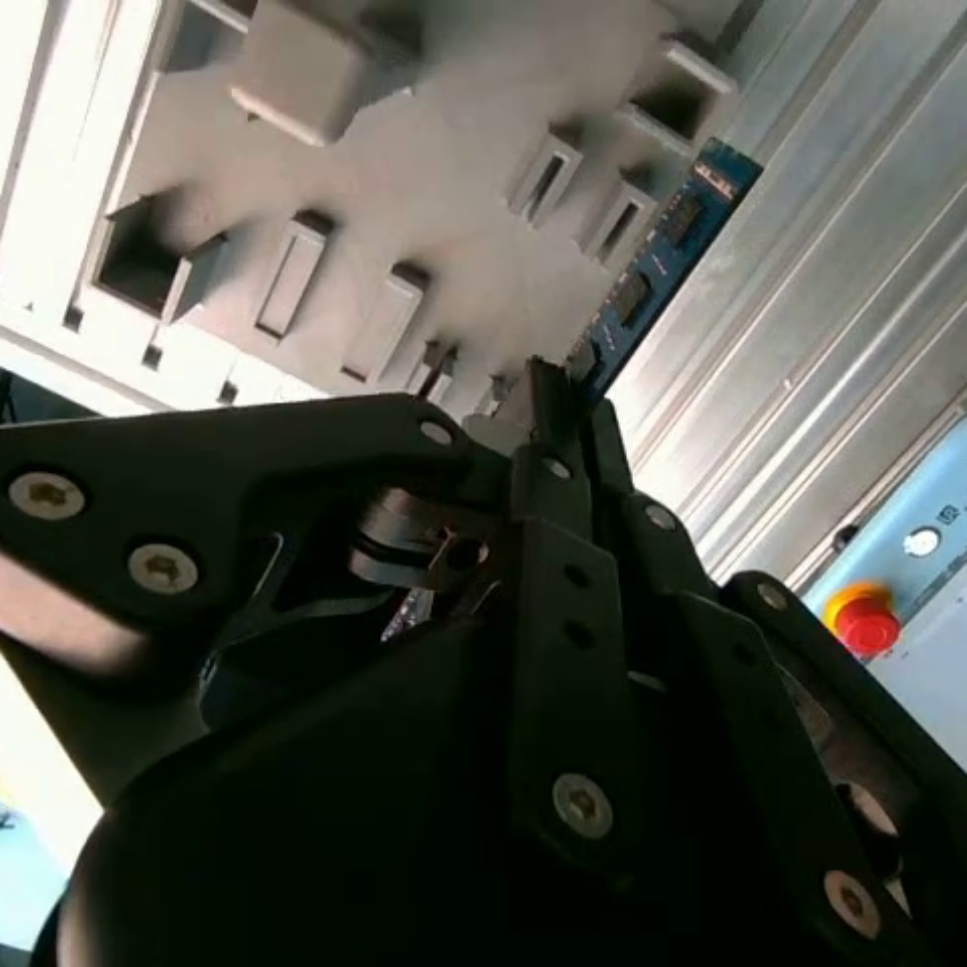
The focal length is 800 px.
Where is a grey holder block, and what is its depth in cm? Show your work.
Position in the image: (150, 277)
Edges: (106, 227), (209, 286)
Span in the image = √((209 − 106)² + (286 − 227)²) = 119 px
True span ≈ 4.7 cm
Depth = focal length × true span ÷ span in the image = 800 × 4.7 ÷ 119 = 31.6 cm
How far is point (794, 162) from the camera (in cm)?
33.9
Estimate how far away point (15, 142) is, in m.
0.340
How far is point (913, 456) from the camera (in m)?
0.409
